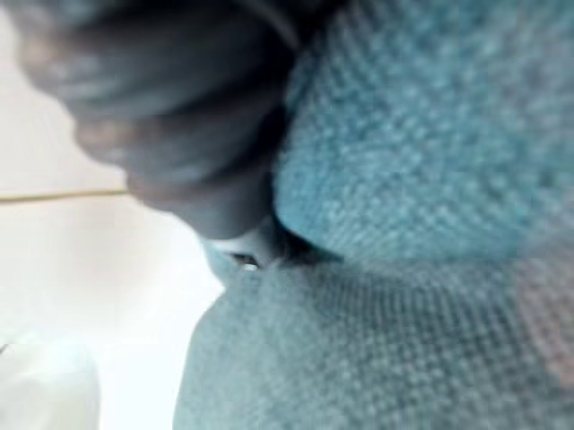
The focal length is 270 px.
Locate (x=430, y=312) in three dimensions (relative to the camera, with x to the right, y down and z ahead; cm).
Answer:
(3.7, 2.1, 6.7)

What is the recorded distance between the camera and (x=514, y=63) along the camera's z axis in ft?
0.150

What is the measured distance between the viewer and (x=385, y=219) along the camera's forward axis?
0.224 feet

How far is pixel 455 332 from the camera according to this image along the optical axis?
6.1cm

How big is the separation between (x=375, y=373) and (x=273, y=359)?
30mm

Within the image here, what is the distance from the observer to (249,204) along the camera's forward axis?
77 millimetres

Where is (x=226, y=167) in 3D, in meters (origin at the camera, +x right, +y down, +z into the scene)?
(-0.014, -0.015, 0.068)

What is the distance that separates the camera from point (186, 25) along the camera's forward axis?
0.047 meters

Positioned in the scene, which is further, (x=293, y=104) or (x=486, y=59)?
(x=293, y=104)

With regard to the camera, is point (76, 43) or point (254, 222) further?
point (254, 222)

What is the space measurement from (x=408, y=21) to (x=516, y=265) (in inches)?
2.12

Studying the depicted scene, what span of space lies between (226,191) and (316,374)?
54 millimetres

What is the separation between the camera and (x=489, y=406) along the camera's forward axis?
0.165 feet

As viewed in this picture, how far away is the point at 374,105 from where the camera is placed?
0.194 ft

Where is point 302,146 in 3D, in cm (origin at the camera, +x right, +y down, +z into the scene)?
(0.6, -2.1, 7.2)

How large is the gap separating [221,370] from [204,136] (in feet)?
0.247

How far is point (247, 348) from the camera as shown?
87 millimetres

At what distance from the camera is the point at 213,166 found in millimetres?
67

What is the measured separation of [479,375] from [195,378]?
88 millimetres

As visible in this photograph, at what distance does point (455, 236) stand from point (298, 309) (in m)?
0.047
